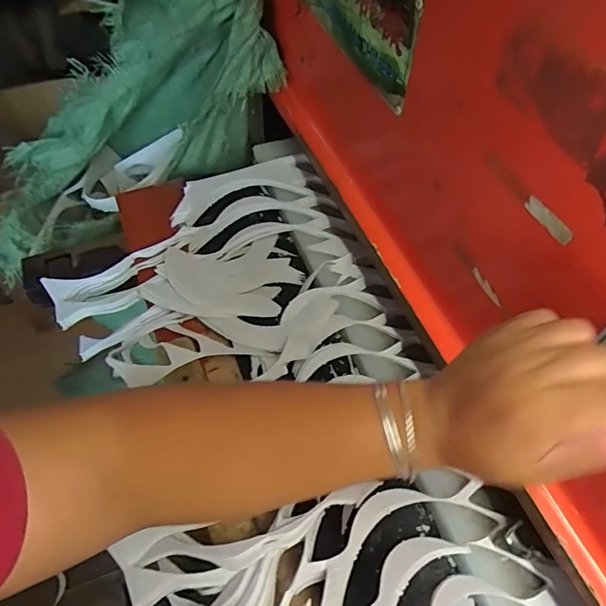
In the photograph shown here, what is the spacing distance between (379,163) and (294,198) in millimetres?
136

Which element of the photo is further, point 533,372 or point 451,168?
point 451,168

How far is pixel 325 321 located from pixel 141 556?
308 mm

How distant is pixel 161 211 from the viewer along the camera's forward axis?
74.4 cm

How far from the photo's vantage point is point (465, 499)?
458 mm

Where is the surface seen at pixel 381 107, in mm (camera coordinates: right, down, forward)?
(109, -269, 647)

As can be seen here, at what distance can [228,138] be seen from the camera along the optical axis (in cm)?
75.3

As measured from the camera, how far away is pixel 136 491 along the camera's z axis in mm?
263

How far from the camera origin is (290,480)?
0.925 ft

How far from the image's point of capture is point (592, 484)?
46.7 centimetres

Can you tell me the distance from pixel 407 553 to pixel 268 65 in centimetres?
65.8

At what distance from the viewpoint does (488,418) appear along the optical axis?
9.62 inches

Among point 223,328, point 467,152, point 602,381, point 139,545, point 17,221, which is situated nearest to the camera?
point 602,381

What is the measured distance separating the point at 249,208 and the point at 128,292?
20.6 cm

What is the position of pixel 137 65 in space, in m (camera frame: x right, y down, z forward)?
(-0.239, -0.344, 0.704)

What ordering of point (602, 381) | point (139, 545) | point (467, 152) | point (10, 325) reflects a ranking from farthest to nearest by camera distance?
point (10, 325)
point (467, 152)
point (139, 545)
point (602, 381)

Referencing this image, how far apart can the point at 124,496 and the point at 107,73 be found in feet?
2.155

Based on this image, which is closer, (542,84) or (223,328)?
(542,84)

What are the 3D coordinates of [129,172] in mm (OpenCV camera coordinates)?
(-303, -228, 850)

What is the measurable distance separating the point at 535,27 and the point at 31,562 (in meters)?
0.411

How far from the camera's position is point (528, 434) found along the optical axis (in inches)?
9.16

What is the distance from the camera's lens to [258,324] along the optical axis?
0.583 metres
